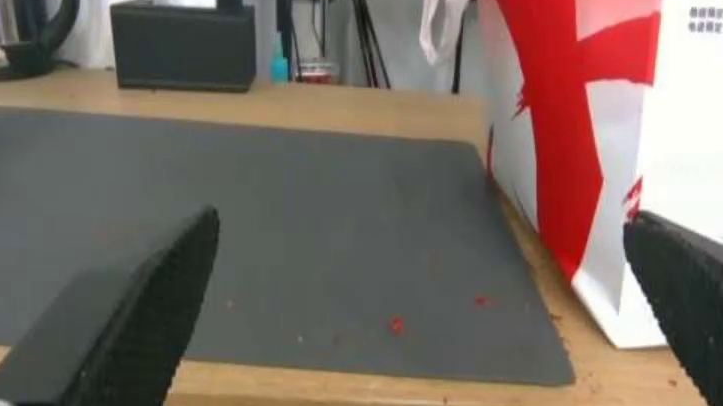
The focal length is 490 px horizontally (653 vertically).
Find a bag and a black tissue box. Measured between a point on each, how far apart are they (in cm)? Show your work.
Bag: pixel (667, 11), depth ≈ 27.7 cm
Black tissue box: pixel (174, 48), depth ≈ 76.3 cm
Gap across the image ≈ 50.1 cm
Depth gap = 76.3 − 27.7 = 48.6 cm
Distance = √(gap across the image² + depth gap²) = √(50.1² + 48.6²) = 69.8 cm
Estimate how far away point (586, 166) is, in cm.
31.8
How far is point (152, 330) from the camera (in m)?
0.089
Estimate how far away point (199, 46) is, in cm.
76.7
